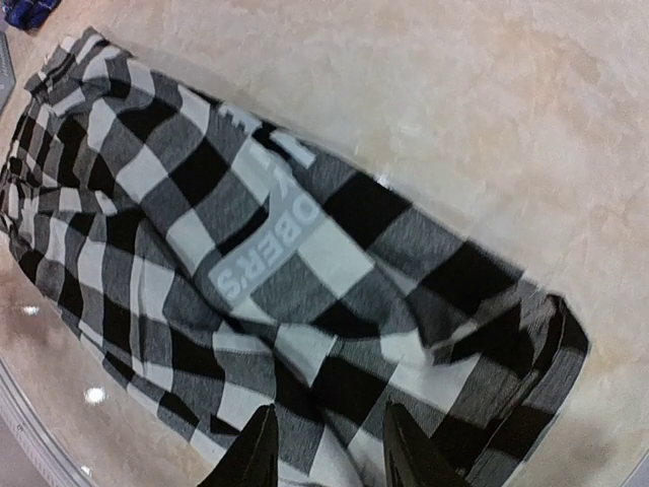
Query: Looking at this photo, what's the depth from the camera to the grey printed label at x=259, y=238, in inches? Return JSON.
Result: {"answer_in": 7.6}
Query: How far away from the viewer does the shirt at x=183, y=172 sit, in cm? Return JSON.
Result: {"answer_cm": 21.9}
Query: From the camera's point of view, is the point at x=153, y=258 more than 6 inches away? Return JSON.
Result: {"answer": true}
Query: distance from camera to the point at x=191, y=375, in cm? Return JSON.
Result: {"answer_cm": 21.8}
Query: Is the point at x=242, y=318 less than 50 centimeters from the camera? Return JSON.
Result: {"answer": true}
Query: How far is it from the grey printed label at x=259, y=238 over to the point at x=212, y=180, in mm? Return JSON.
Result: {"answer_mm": 55}
